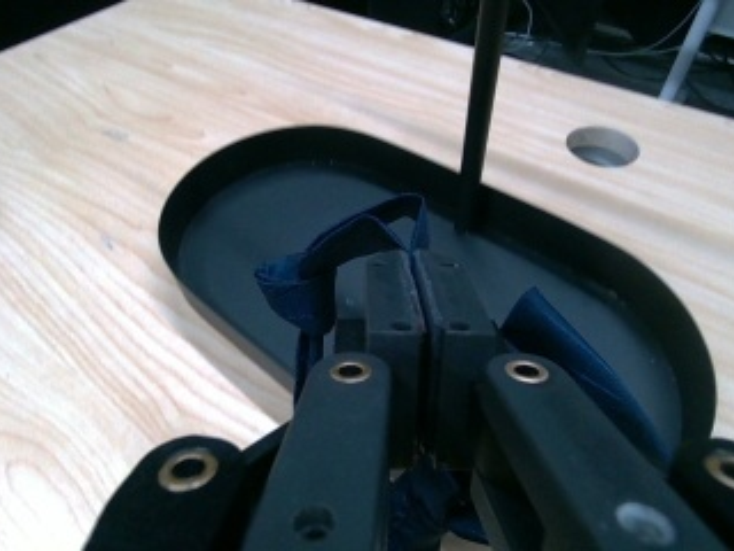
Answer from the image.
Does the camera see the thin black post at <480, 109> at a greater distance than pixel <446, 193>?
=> No
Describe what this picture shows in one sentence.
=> A dark robotic gripper holds a piece of dark blue fabric over a black, round-ended tray on a light wooden table.
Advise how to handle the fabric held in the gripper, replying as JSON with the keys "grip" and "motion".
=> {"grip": "keep the jaws closed firmly on the cloth so it doesn't slip", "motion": "lift slowly and keep loose folds from catching on nearby edges"}
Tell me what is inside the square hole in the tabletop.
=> The hole is round, not square, and looks empty.
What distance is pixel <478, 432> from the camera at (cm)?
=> 7.8 centimetres
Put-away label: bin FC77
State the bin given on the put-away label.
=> The label gives bin FC77.
